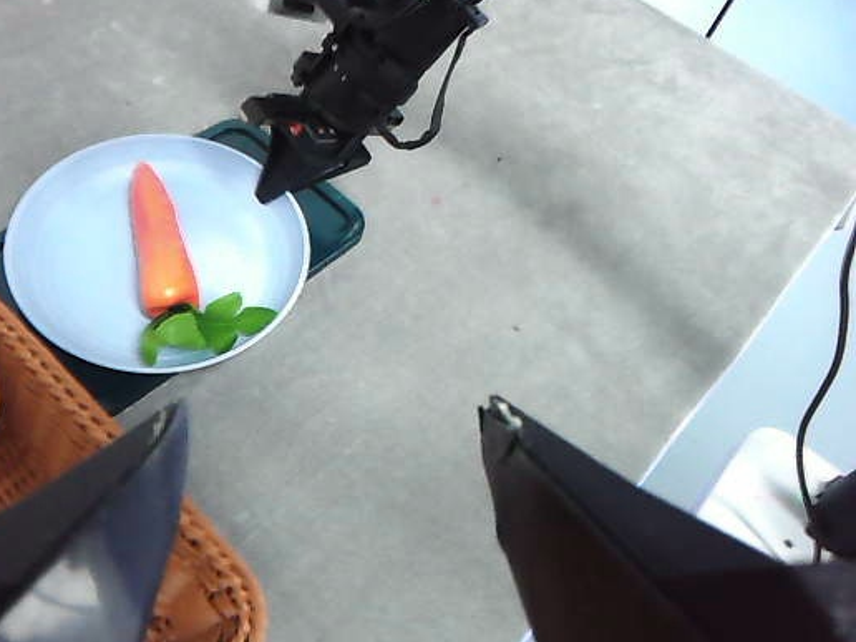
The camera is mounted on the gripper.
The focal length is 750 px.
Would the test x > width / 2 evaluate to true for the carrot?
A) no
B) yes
A
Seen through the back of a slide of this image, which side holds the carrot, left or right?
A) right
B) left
A
